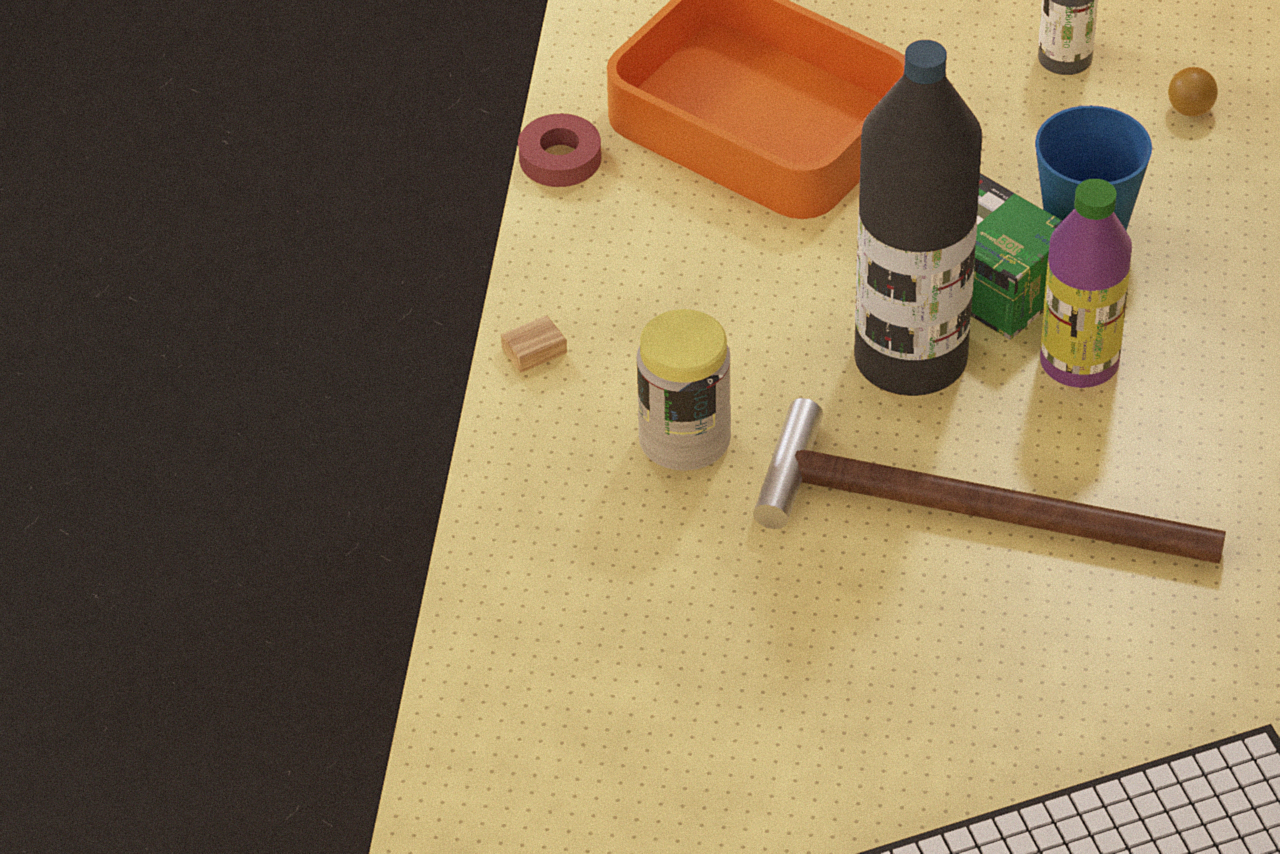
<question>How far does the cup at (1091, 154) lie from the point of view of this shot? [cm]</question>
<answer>301</answer>
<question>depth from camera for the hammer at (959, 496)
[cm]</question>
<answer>280</answer>
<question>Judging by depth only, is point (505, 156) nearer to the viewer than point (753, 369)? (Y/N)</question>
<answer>N</answer>
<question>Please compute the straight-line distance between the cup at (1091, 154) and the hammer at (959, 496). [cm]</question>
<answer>36</answer>
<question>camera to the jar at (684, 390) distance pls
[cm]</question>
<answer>278</answer>
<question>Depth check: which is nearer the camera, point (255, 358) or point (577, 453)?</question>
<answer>point (577, 453)</answer>
